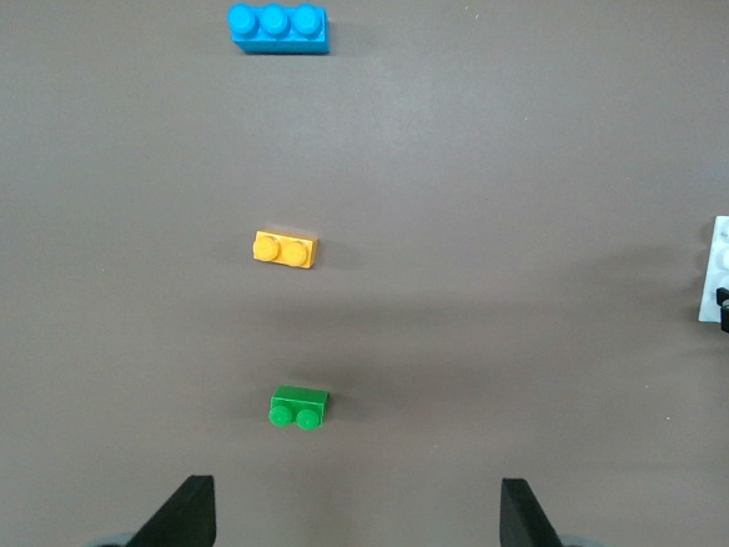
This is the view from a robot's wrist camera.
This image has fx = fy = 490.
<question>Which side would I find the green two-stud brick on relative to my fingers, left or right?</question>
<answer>Left, no doubt.</answer>
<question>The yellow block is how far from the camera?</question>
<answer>52.9 centimeters from the camera.</answer>
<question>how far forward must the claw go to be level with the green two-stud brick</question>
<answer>The green two-stud brick: 40.3 centimeters.</answer>
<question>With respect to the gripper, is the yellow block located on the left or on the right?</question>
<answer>Left.</answer>
